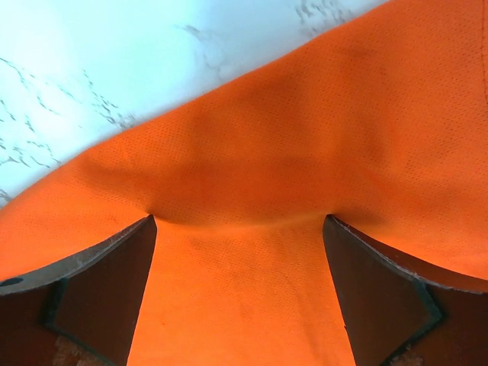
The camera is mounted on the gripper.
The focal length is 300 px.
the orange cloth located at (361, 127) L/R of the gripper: right
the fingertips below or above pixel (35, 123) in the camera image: below
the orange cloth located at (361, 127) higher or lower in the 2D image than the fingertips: higher
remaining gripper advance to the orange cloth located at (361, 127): 24 millimeters
